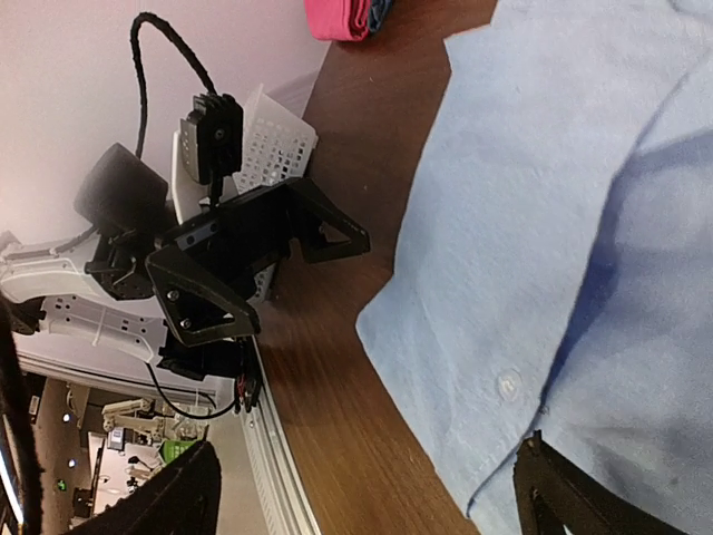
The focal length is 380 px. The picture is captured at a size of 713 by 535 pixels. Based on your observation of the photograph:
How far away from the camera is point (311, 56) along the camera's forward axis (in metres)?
0.689

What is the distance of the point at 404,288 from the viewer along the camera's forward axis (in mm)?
248

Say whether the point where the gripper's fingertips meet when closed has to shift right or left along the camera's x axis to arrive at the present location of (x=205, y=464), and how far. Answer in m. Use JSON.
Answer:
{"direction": "left", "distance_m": 0.042}

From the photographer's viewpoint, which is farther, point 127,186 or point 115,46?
point 115,46

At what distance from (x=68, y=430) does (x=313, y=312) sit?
4.750 metres

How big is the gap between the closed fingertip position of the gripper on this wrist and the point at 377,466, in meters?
0.172

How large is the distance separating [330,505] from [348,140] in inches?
14.74

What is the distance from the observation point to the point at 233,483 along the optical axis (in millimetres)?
567

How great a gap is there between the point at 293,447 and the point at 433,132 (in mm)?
338

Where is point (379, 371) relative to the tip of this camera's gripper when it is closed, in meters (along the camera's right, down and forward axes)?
(0.011, 0.020, 0.165)

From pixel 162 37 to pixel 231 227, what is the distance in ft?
1.939

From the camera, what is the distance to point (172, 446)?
84.4cm

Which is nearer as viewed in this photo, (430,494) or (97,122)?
(430,494)

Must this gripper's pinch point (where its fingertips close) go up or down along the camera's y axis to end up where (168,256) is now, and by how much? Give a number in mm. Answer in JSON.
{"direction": "up", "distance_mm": 59}

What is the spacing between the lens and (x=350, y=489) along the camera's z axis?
26.2 cm

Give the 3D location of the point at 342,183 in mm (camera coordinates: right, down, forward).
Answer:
(-21, -89, 405)

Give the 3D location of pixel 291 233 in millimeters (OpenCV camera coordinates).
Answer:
(-55, -25, 293)

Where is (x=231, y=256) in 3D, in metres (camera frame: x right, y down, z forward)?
(-0.093, -0.006, 0.258)

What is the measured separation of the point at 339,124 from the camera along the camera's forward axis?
0.458 meters

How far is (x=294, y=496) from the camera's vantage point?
345mm

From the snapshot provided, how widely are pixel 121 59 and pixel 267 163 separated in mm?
412

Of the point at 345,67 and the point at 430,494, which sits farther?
the point at 345,67

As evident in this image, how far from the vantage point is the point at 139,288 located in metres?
0.314

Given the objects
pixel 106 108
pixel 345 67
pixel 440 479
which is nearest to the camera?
pixel 440 479

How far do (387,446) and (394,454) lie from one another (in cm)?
1.0

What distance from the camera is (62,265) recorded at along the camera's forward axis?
0.304 m

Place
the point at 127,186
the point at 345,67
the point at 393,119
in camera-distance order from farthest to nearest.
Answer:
the point at 345,67 > the point at 393,119 > the point at 127,186
